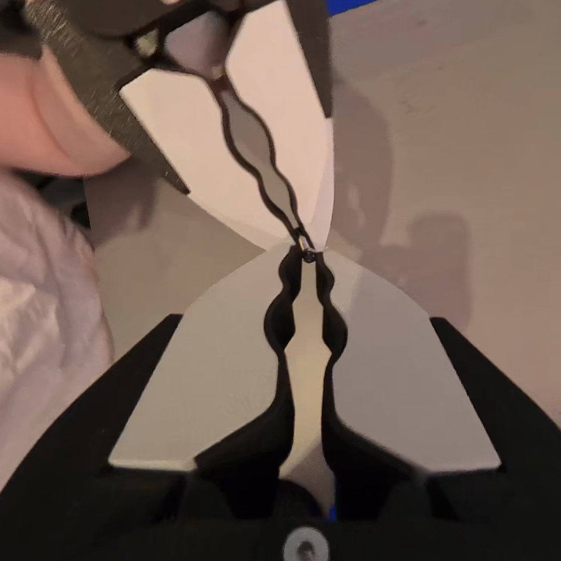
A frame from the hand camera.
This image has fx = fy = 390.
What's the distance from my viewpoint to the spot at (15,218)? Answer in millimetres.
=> 395 millimetres
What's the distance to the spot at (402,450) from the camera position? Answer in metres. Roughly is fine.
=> 0.06 metres
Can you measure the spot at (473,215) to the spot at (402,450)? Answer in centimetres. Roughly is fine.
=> 34 centimetres
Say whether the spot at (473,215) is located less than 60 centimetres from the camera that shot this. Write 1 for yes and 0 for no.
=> 1
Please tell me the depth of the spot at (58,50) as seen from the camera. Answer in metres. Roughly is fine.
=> 0.13 metres
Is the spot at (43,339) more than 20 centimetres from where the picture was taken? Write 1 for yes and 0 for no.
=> 1
